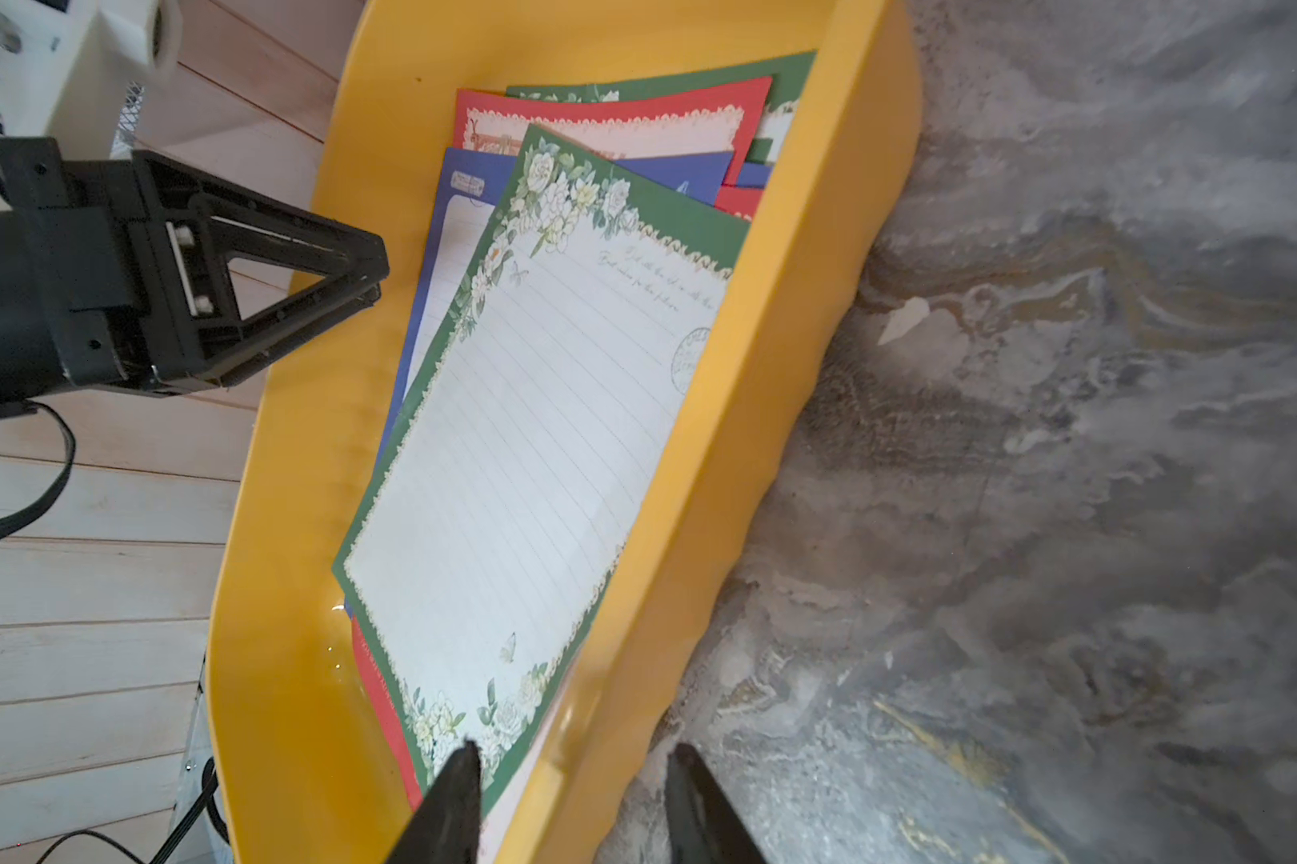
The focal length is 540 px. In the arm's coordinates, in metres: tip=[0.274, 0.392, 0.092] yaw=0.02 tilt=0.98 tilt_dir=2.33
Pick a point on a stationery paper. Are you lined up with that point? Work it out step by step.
Stationery paper: at (705, 121)
Spot straight below the gripper: (774, 712)
Error right in the picture ≈ -0.004 m
Error up in the picture ≈ 0.167 m
Picture right, in the arm's axes = (cos(yaw), sin(yaw)) = (cos(0.02), sin(0.02)) = (1.000, 0.020)
Picture up, in the arm's axes = (-sin(yaw), cos(yaw)) = (-0.020, 1.000)
Move = error right × picture right + error up × picture up = -0.004 × (1.000, 0.020) + 0.167 × (-0.020, 1.000) = (-0.007, 0.167) m
New position = tip + move = (0.274, 0.392) + (-0.007, 0.167) = (0.267, 0.559) m
Length of the move = √((-0.007)² + 0.167²) = 0.167 m
Lined up (within 0.02 m)? 0.167 ≥ 0.02, so no
